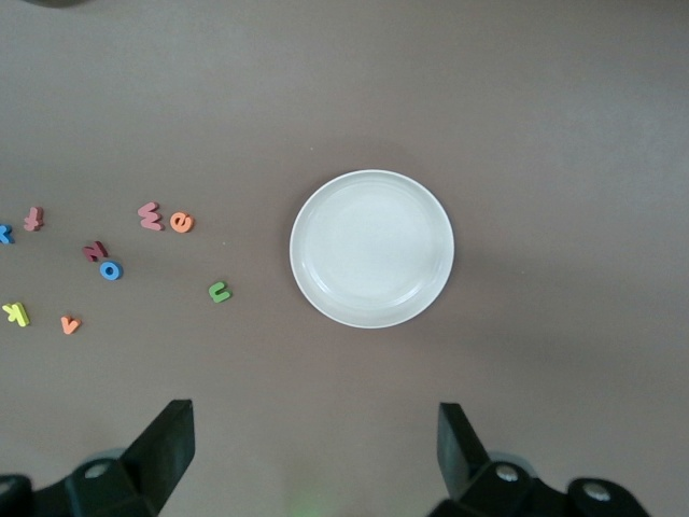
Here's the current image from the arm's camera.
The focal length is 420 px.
The beige plate near column 371, row 249 lies at roughly 52.4 cm from the camera.
Relative to where the jaws point in the wrist view, the beige plate near column 371, row 249 is 3.1 cm up.
In this image, the beige plate near column 371, row 249 sits on the gripper's right.
